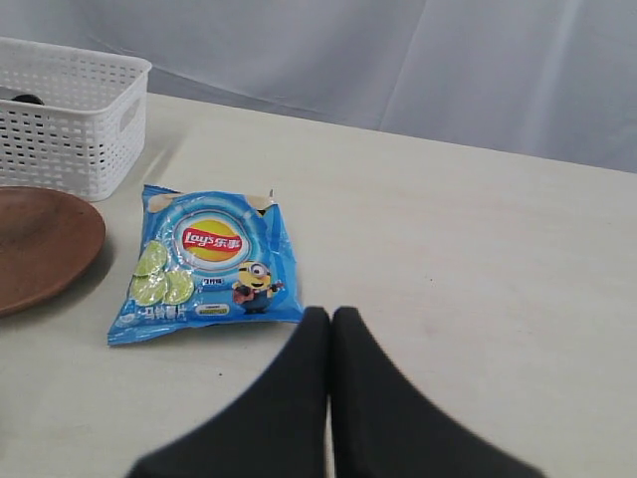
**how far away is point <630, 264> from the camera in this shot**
50.5 centimetres.

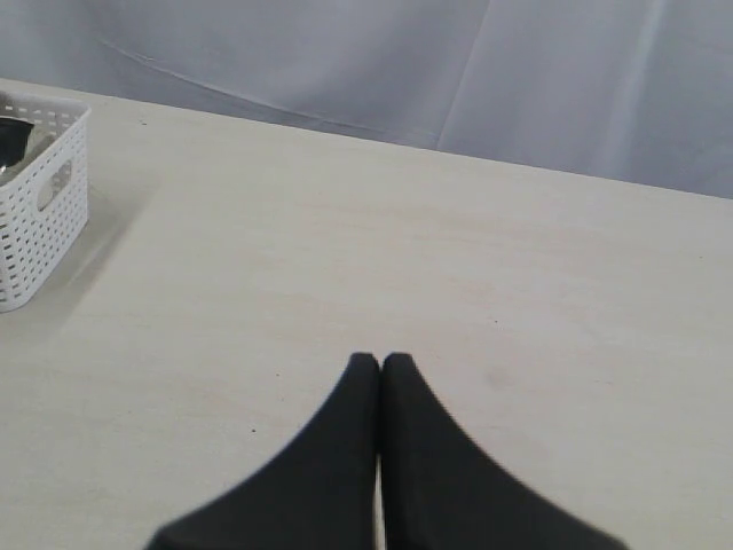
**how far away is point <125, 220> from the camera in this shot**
47.2 centimetres.

